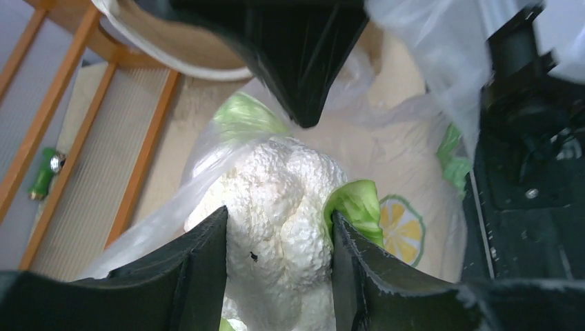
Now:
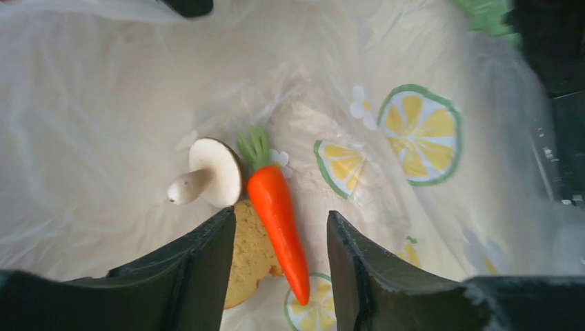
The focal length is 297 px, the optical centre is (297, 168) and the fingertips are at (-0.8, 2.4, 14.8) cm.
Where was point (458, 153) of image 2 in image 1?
[420, 255]
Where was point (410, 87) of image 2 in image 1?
[399, 198]
